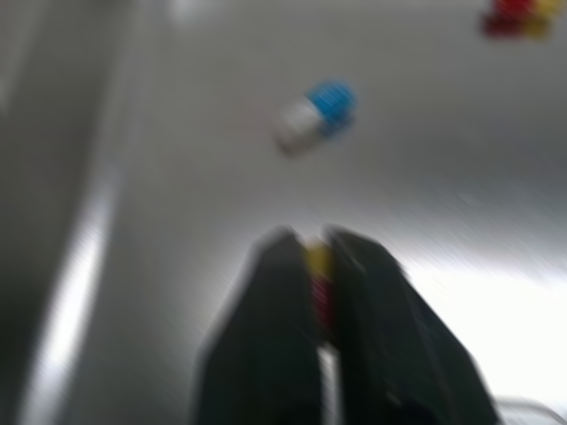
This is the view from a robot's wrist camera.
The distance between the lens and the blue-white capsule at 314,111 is 0.116 metres.
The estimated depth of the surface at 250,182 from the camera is 0.117 metres.
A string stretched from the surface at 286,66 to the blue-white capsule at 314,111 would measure 0.025 metres.
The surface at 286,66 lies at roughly 0.134 metres from the camera.
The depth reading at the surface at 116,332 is 0.101 metres.
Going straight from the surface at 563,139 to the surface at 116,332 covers 0.109 metres.
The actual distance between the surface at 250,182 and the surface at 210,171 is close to 0.010 metres.
